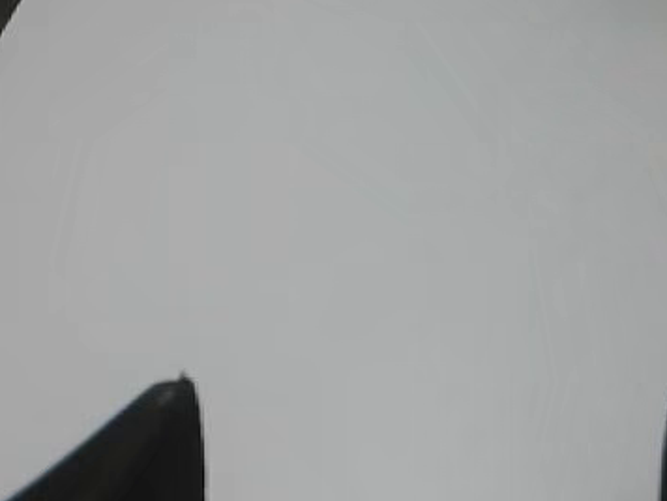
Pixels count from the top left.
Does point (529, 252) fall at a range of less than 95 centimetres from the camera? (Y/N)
Y
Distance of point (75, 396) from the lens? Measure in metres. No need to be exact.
Approximately 0.37 metres
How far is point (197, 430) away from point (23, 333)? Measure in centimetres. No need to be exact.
Approximately 29 centimetres
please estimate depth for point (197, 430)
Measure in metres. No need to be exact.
Approximately 0.12 metres
